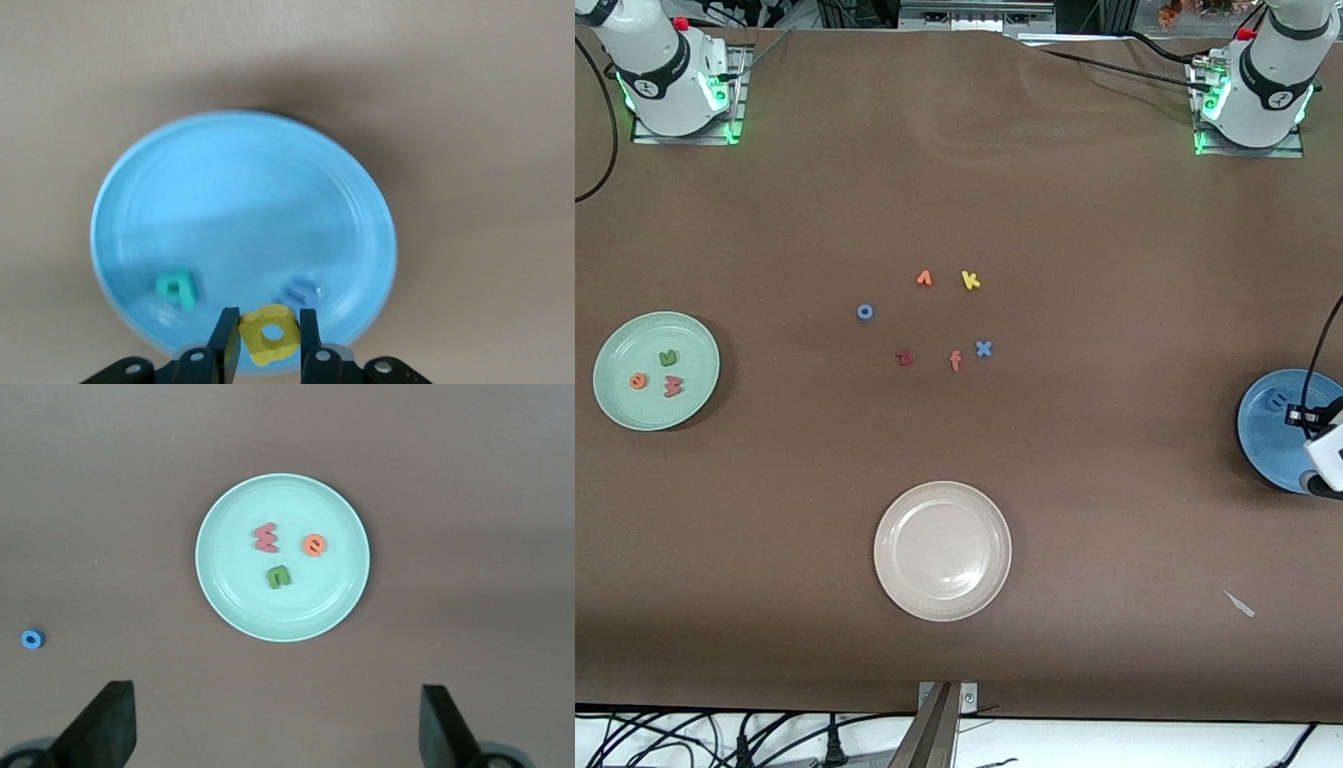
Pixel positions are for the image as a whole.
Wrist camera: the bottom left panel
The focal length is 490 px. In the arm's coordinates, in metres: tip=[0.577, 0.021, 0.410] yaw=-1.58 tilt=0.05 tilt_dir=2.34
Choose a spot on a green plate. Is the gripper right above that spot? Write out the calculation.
Green plate: at (335, 592)
Spot straight below the gripper: (313, 516)
Error right in the image: about 0.026 m
Error up in the image: about -0.092 m
Image right, in the arm's axes = (cos(yaw), sin(yaw)) = (cos(-1.58), sin(-1.58)) = (-0.009, -1.000)
Image up, in the arm's axes = (-sin(yaw), cos(yaw)) = (1.000, -0.009)
Move = error right * image right + error up * image up = 0.026 * (-0.009, -1.000) + (-0.092) * (1.000, -0.009) = (-0.092, -0.025) m
Goal = tip + move = (0.577, 0.021) + (-0.092, -0.025) = (0.485, -0.004) m
Length of the move = sqrt((-0.092)^2 + (-0.025)^2) = 0.095 m
Lined up (within 0.02 m)? 0.095 >= 0.02, so no
